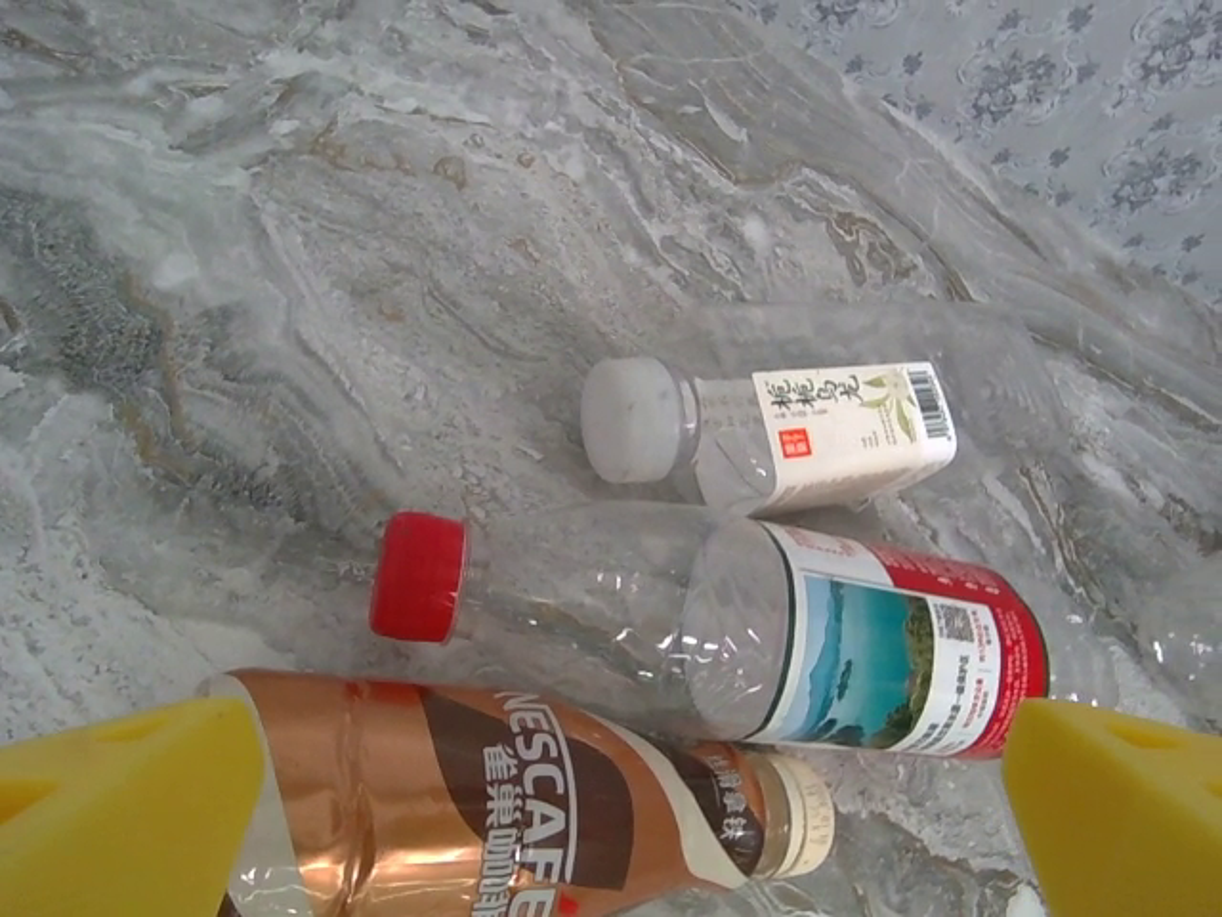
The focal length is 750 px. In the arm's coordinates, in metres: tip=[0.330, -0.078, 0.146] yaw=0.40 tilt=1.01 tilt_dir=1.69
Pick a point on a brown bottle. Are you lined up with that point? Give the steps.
Brown bottle: at (516, 793)
Spot straight below the gripper: (489, 790)
Gap right in the image: about 0.006 m
Gap up in the image: about 0.001 m
Image right, in the arm's axes = (cos(yaw), sin(yaw)) = (cos(0.40), sin(0.40)) = (0.921, 0.389)
Image up, in the arm's axes = (-sin(yaw), cos(yaw)) = (-0.389, 0.921)
Move = gap right * image right + gap up * image up = 0.006 * (0.921, 0.389) + 0.001 * (-0.389, 0.921) = (0.005, 0.003) m
New position = tip + move = (0.330, -0.078) + (0.005, 0.003) = (0.335, -0.075) m
Length of the move = sqrt(0.005^2 + 0.003^2) = 0.006 m
Lined up (within 0.02 m)? 0.006 < 0.02, so yes
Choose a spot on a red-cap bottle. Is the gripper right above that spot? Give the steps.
Red-cap bottle: at (764, 631)
Spot straight below the gripper: (489, 790)
Gap right in the image: about 0.067 m
Gap up in the image: about 0.040 m
Image right, in the arm's axes = (cos(yaw), sin(yaw)) = (cos(0.40), sin(0.40)) = (0.921, 0.389)
Image up, in the arm's axes = (-sin(yaw), cos(yaw)) = (-0.389, 0.921)
Move = gap right * image right + gap up * image up = 0.067 * (0.921, 0.389) + 0.040 * (-0.389, 0.921) = (0.046, 0.063) m
New position = tip + move = (0.330, -0.078) + (0.046, 0.063) = (0.376, -0.015) m
Length of the move = sqrt(0.046^2 + 0.063^2) = 0.078 m
Lined up (within 0.02 m)? 0.078 >= 0.02, so no
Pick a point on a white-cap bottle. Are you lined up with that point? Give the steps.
White-cap bottle: at (774, 436)
Spot straight below the gripper: (489, 790)
Gap right in the image: about 0.083 m
Gap up in the image: about 0.107 m
Image right, in the arm's axes = (cos(yaw), sin(yaw)) = (cos(0.40), sin(0.40)) = (0.921, 0.389)
Image up, in the arm's axes = (-sin(yaw), cos(yaw)) = (-0.389, 0.921)
Move = gap right * image right + gap up * image up = 0.083 * (0.921, 0.389) + 0.107 * (-0.389, 0.921) = (0.035, 0.131) m
New position = tip + move = (0.330, -0.078) + (0.035, 0.131) = (0.365, 0.053) m
Length of the move = sqrt(0.035^2 + 0.131^2) = 0.136 m
Lined up (within 0.02 m)? 0.136 >= 0.02, so no
